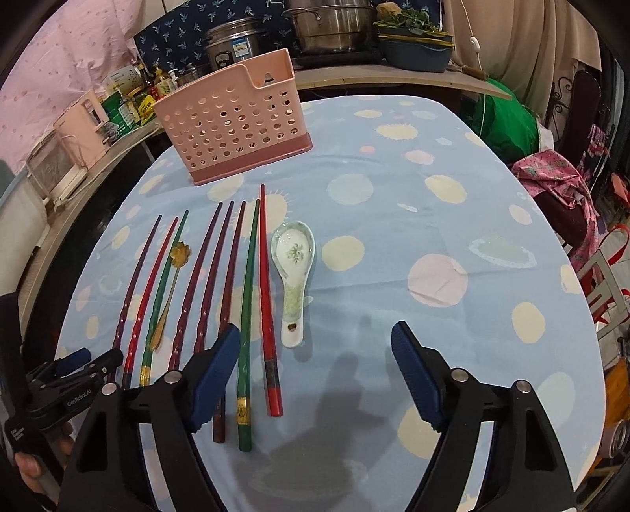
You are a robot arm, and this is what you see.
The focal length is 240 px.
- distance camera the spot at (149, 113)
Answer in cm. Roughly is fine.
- ~68 centimetres
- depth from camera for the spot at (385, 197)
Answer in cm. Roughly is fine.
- ~23 centimetres
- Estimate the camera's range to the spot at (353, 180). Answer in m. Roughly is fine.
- ~0.25 metres
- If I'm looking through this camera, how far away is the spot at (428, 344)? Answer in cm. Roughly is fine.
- ~14 centimetres
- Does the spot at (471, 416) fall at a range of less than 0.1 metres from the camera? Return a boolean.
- true
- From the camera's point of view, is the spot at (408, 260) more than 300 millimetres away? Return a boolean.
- false
